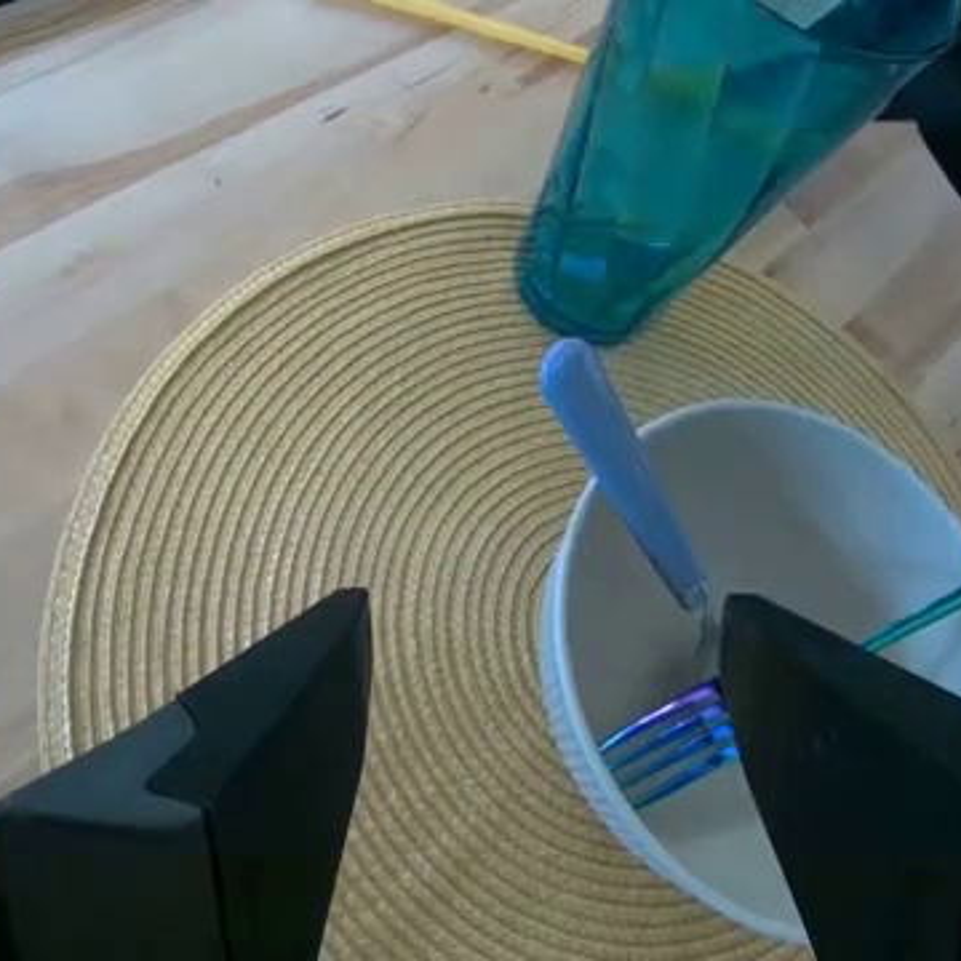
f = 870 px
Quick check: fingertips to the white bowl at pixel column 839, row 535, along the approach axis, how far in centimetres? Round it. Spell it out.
twenty centimetres

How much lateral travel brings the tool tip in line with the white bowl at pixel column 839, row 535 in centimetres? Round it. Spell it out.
twelve centimetres to the right

